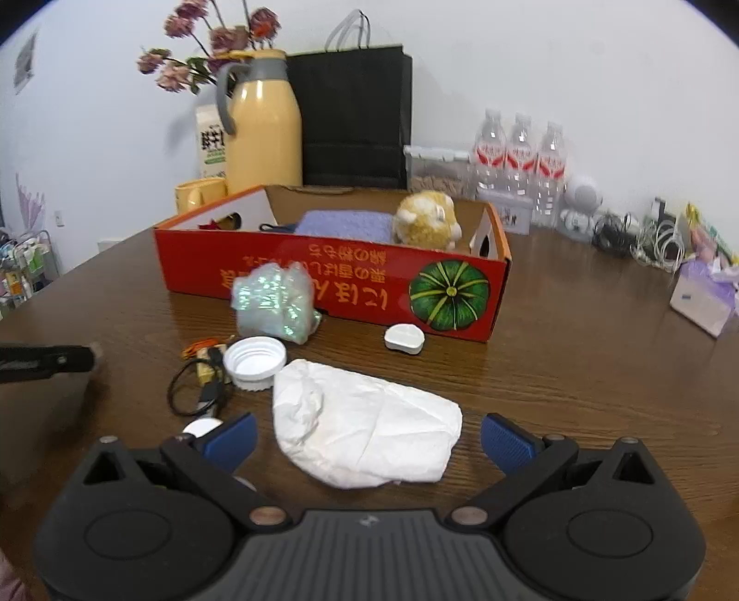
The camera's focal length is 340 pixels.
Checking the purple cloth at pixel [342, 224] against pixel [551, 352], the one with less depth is pixel [551, 352].
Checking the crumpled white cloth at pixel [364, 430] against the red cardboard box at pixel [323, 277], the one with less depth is the crumpled white cloth.
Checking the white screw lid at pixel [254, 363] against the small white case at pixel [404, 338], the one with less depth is the white screw lid.
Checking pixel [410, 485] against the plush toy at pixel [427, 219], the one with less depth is pixel [410, 485].
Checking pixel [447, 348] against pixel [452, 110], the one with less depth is pixel [447, 348].
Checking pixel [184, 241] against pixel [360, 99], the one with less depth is pixel [184, 241].
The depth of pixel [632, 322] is 30.3 cm.
